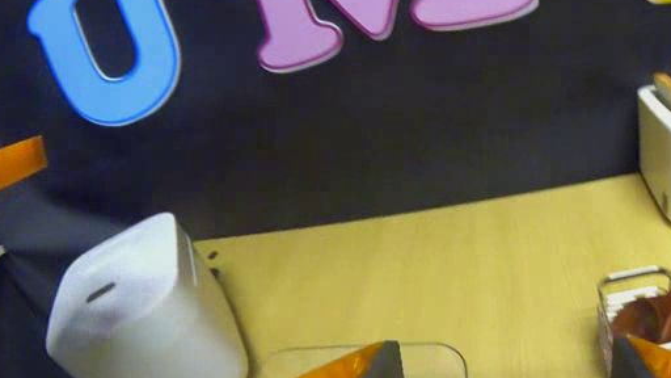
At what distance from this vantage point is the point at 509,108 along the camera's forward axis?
55.4 cm

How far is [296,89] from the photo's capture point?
57.6 cm

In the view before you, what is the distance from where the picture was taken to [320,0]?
47.2 cm

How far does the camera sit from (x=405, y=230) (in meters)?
0.70

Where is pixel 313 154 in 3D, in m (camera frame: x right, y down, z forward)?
(-0.035, -0.060, 0.664)

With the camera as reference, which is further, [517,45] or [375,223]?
[375,223]

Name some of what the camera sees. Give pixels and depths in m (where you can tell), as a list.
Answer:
- white rice cooker [139,331]
- wire holder [646,305]
- table [501,265]: 0.530 m

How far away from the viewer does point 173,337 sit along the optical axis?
0.40m

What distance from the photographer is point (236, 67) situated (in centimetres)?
55.8

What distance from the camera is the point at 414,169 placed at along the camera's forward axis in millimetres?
662

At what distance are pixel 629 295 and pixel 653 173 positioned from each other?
308 millimetres

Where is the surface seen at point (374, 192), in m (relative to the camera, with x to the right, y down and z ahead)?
(0.065, 0.006, 0.709)

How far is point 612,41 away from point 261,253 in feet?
2.37

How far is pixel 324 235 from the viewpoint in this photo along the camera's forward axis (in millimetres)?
778

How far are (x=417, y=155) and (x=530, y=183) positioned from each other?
19.8cm

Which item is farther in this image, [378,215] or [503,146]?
[378,215]

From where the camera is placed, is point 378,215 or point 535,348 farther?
point 378,215

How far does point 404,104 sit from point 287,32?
0.20m
